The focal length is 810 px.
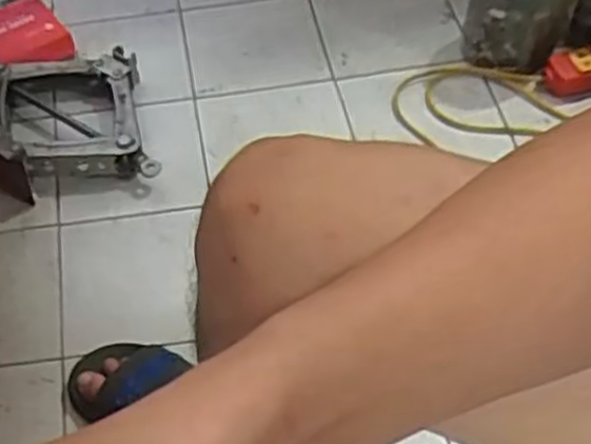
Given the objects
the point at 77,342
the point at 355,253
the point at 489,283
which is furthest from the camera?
the point at 77,342

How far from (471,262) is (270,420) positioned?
97mm

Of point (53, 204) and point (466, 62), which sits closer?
point (53, 204)

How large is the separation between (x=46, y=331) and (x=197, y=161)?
0.31m

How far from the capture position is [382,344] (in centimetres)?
25.5

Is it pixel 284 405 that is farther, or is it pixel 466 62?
pixel 466 62

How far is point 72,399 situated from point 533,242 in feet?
2.13

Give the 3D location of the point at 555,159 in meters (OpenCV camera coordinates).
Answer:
(0.093, -0.021, 0.317)

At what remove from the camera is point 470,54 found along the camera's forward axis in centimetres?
117.2

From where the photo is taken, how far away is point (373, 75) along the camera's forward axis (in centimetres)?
117.9

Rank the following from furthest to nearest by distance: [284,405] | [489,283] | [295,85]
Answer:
[295,85] → [489,283] → [284,405]

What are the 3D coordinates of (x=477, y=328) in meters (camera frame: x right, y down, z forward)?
(0.059, 0.036, 0.275)

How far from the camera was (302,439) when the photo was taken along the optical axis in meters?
0.24

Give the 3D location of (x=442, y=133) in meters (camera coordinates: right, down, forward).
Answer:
(0.184, -0.110, 1.094)

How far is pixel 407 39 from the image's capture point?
48.45 inches

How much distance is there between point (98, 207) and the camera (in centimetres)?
101.3

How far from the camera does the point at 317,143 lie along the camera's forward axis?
382 mm

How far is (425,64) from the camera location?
118.7cm

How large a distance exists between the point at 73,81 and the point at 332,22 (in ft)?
1.27

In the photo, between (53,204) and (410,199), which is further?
(53,204)

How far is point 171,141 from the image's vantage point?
1074mm

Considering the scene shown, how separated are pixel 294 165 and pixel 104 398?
53.5 centimetres

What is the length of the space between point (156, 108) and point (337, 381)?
3.045ft
